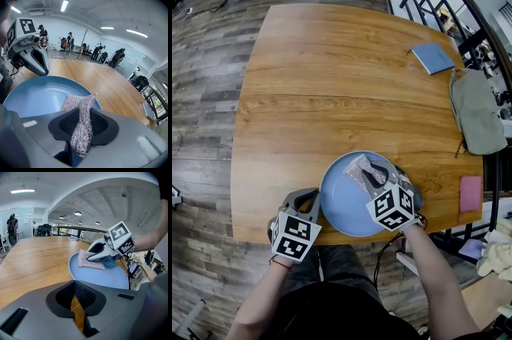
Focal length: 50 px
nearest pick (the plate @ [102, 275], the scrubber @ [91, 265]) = the plate
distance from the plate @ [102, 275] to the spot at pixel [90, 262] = 3 inches
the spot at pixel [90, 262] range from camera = 9 inches
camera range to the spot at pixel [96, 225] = 196 inches
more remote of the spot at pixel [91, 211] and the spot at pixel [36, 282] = the spot at pixel [91, 211]
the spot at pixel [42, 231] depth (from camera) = 64 inches
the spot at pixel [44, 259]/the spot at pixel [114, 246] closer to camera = the spot at pixel [114, 246]
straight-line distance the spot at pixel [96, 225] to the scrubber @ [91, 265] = 237 inches
